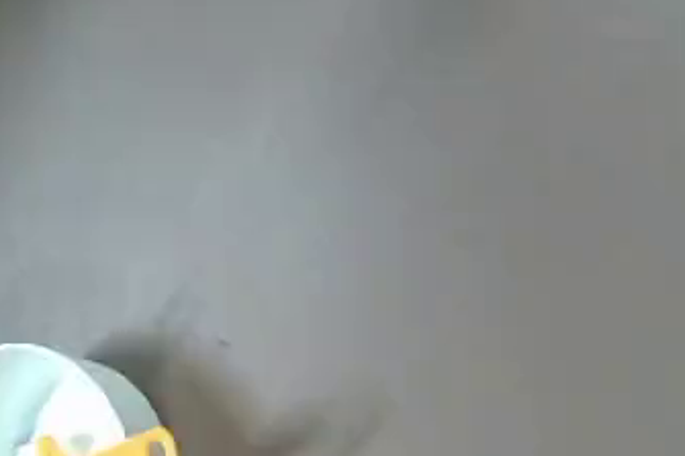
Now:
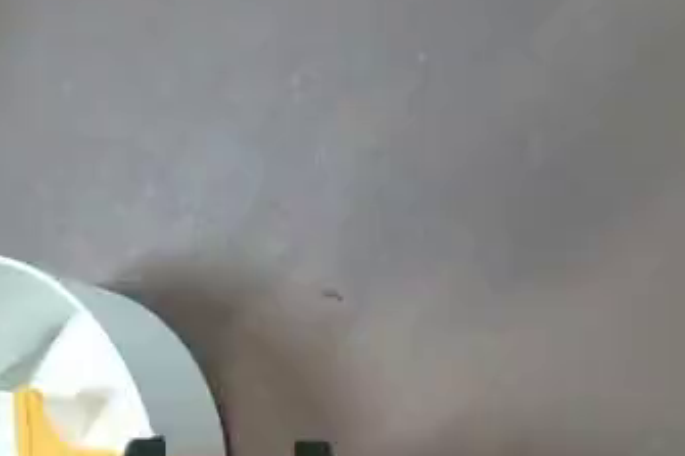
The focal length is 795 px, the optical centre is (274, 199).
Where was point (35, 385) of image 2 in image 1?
[47, 432]
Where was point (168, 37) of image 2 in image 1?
[104, 195]
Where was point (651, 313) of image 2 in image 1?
[391, 327]
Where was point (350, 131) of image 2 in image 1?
[222, 243]
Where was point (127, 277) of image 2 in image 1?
[93, 351]
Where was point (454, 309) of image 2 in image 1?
[291, 341]
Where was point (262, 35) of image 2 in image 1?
[164, 190]
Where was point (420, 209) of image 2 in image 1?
[266, 285]
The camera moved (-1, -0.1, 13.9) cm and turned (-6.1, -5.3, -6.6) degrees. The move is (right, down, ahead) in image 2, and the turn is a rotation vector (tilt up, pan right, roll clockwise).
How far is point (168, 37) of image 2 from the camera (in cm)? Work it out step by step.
In image 1: (104, 195)
Lens distortion: small
Corrected for the turn = (104, 195) rotated by (6.1, 5.3, 6.6) degrees = (185, 96)
Parallax in y = 96 − 37 = 59 px
Pixels from centre = 96 − 199 = -103 px
Depth = (focal length × move down − pixels from centre × move ahead) ÷ parallax = (795 × (-0.1) − (-103) × 13.9) ÷ 59 = (-79.5 − (-1431.7)) ÷ 59 = 1352.2 ÷ 59 = 22.9 cm
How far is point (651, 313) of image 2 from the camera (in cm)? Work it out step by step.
In image 1: (391, 327)
Lens distortion: small
Corrected for the turn = (391, 327) rotated by (6.1, 5.3, 6.6) degrees = (455, 260)
Parallax in x = 455 − 651 = -196 px
Pixels from centre = 455 − 274 = 181 px
Depth = (focal length × move right − pixels from centre × move ahead) ÷ parallax = (795 × (-1) − 181 × 13.9) ÷ (-196) = (-795 − 2515.9) ÷ (-196) = -3310.9 ÷ (-196) = 16.9 cm
